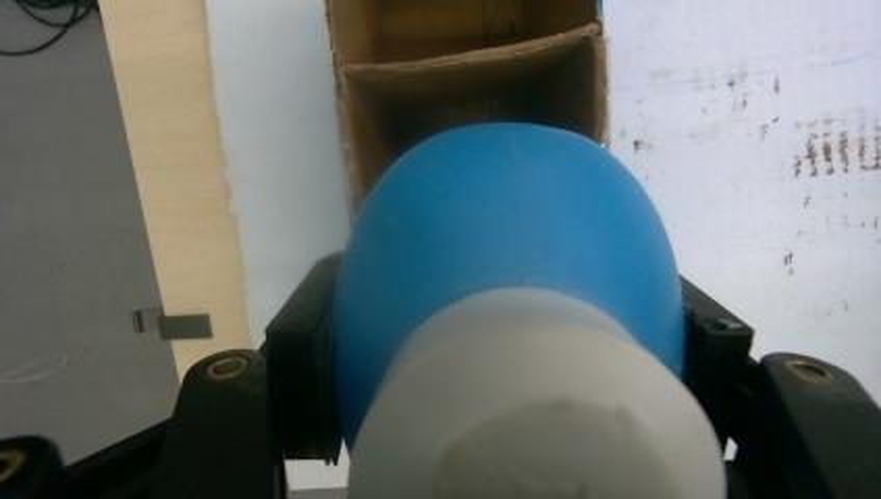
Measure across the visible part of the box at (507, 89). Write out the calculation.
Real size: about 10.0 cm
Endpoints: (337, 107), (606, 79)
Apparent size = sqrt((606 - 337)^2 + (107 - 79)^2) = 270 px
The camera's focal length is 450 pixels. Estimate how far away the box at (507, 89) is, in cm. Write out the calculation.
Distance from the camera = focal length * real size / apparent size = 450 * 10.0 / 270 = 16.7 cm
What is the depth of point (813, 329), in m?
0.344
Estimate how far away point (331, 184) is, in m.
0.341
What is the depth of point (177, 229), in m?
0.365
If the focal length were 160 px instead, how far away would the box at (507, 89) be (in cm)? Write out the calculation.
Distance from the camera = focal length * real size / apparent size = 160 * 10.0 / 270 = 5.9 cm
